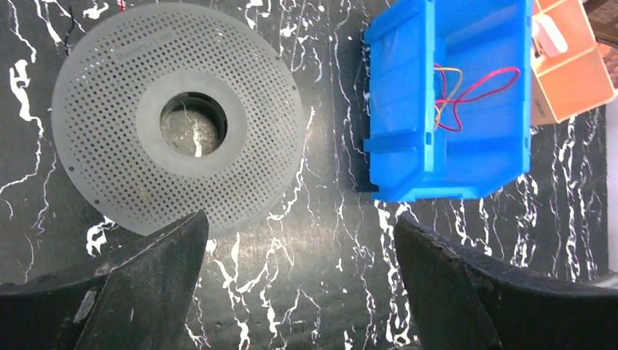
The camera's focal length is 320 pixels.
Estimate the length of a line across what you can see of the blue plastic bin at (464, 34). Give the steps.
Real size ≈ 17.7 cm
Edges: (369, 100), (529, 100)
Apparent size = 529 - 369 = 160 px
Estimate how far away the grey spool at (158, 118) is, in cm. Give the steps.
Real size ≈ 19.6 cm
Edges: (51, 113), (303, 126)
Apparent size = √((303 - 51)² + (126 - 113)²) = 252 px
Distance = focal length · real size / apparent size = 320 · 19.6 / 252 = 24.9 cm
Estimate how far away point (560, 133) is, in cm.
55.0
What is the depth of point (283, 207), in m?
0.36
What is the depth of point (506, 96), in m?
0.37
